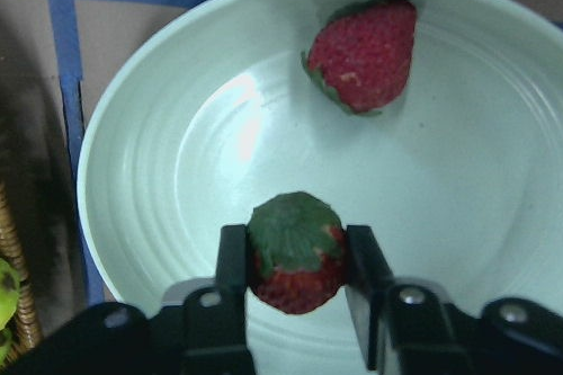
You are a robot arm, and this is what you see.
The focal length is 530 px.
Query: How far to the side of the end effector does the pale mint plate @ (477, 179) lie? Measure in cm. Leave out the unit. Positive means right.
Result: 6.7
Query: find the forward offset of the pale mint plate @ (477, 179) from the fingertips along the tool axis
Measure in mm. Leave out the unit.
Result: 37
